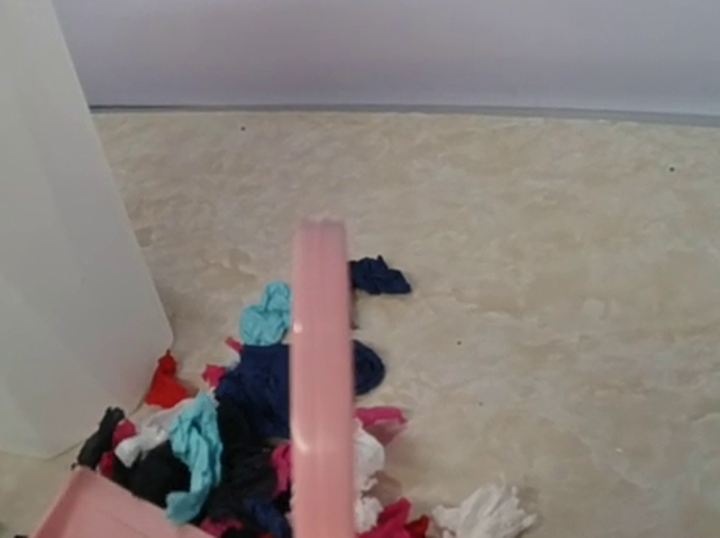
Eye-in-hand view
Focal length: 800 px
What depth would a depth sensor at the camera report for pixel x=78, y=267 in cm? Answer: It's roughly 42.6 cm from the lens.
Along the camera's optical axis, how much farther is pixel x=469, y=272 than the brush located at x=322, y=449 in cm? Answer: Something like 39.3 cm.
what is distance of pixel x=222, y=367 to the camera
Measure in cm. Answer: It's roughly 49.4 cm from the lens.
